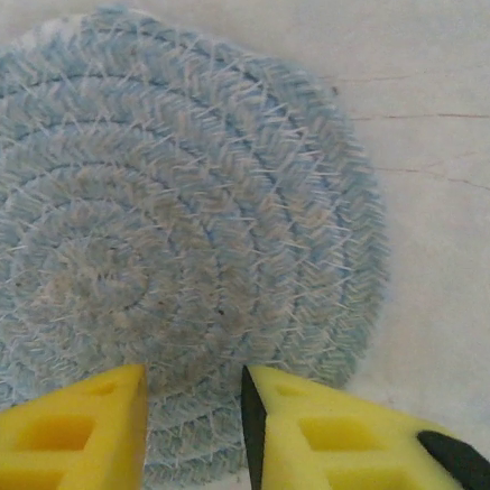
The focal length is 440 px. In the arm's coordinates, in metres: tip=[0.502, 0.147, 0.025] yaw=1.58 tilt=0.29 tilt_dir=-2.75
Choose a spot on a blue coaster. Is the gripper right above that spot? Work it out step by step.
Blue coaster: at (132, 232)
Spot straight below the gripper: (196, 386)
Error right in the picture ≈ -0.013 m
Error up in the picture ≈ 0.033 m
Picture right, in the arm's axes = (cos(yaw), sin(yaw)) = (cos(1.58), sin(1.58)) = (-0.009, 1.000)
Picture up, in the arm's axes = (-sin(yaw), cos(yaw)) = (-1.000, -0.009)
Move = error right × picture right + error up × picture up = -0.013 × (-0.009, 1.000) + 0.033 × (-1.000, -0.009) = (-0.033, -0.013) m
Target = tip + move = (0.502, 0.147) + (-0.033, -0.013) = (0.469, 0.134) m
Length of the move = √((-0.033)² + (-0.013)²) = 0.035 m
Lined up (within 0.02 m)? 0.035 ≥ 0.02, so no
